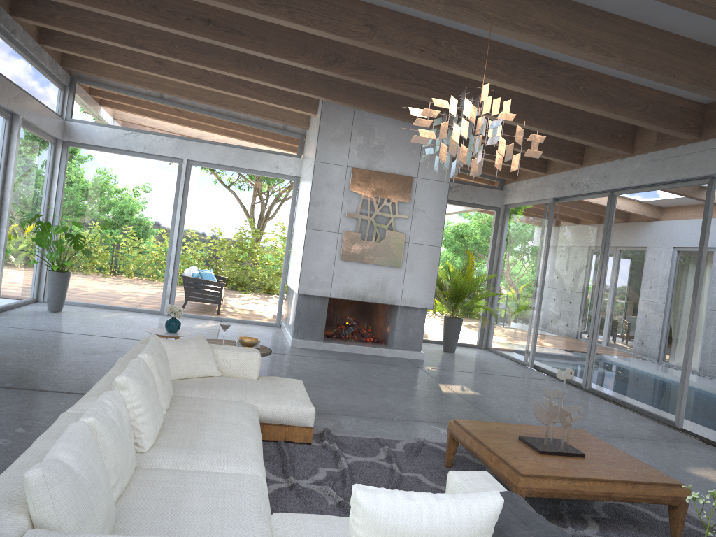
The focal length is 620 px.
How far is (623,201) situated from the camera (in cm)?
820

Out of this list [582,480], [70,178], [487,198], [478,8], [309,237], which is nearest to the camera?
[582,480]

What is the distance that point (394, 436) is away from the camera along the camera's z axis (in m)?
4.96

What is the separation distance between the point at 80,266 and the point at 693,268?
9.03 m

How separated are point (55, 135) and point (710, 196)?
30.2ft

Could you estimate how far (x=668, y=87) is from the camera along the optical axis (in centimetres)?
645

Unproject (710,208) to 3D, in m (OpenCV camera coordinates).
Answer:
(3.78, -0.65, 6.66)

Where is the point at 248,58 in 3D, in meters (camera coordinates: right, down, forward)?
(-1.42, -2.73, 8.04)

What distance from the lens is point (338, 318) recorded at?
11.1 m

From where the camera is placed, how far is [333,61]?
707cm

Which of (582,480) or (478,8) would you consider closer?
(582,480)

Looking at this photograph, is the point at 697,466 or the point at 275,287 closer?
the point at 697,466

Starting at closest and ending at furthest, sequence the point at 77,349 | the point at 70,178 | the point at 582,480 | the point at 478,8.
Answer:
the point at 582,480 → the point at 478,8 → the point at 77,349 → the point at 70,178

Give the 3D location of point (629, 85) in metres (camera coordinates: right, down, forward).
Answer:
(2.85, -1.92, 6.50)

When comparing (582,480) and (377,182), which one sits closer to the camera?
(582,480)

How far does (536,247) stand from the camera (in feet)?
33.6

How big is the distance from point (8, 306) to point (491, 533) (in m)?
8.80

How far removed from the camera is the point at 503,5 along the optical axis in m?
4.97

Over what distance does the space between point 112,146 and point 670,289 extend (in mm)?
8604

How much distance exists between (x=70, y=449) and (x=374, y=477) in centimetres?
232

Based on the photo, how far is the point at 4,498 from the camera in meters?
1.83

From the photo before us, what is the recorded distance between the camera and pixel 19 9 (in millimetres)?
7508

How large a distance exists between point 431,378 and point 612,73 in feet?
13.3
